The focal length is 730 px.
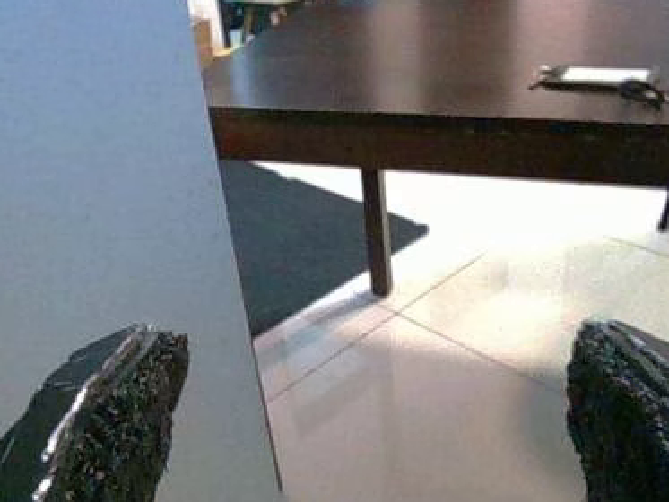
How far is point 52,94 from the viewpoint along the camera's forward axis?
1.994 feet

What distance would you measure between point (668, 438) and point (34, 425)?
0.071 m

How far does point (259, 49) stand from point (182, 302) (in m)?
0.391

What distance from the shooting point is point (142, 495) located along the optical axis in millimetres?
96

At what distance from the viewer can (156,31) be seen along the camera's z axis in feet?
2.199

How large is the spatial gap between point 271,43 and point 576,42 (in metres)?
0.392

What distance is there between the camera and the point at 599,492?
0.324 feet

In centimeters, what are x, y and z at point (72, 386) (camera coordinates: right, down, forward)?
(-3.2, 1.7, 8.8)

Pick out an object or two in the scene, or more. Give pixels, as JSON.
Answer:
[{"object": "dark mat", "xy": [298, 216]}]

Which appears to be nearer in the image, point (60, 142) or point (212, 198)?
point (60, 142)

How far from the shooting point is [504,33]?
934 millimetres

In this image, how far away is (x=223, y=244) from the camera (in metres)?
0.799

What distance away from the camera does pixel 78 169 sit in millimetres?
644

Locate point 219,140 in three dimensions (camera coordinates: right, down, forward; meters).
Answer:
(-0.129, -0.123, 0.812)

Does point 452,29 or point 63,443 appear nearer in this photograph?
point 63,443

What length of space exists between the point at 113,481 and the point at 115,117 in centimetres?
61.9

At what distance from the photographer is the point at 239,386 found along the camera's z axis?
2.799ft

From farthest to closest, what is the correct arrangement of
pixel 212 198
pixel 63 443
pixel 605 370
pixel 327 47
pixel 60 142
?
pixel 327 47
pixel 212 198
pixel 60 142
pixel 605 370
pixel 63 443
